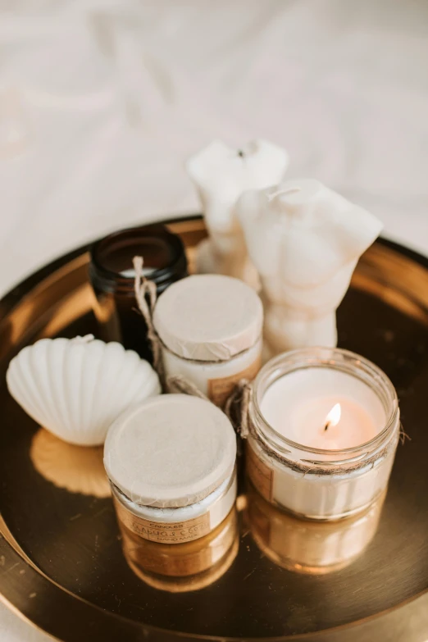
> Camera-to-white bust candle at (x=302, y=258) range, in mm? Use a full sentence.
As far as I can tell, the white bust candle at (x=302, y=258) is 492 millimetres from the camera.
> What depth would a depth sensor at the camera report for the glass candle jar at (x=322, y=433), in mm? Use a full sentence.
Seen from the camera, the glass candle jar at (x=322, y=433) lies at a depth of 491 millimetres.
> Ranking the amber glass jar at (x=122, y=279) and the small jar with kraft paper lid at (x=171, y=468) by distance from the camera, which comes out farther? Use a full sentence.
Looking at the amber glass jar at (x=122, y=279) and the small jar with kraft paper lid at (x=171, y=468), the one further back is the amber glass jar.
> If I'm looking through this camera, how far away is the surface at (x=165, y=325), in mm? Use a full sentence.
The range from the camera to the surface at (x=165, y=325) is 504 millimetres.
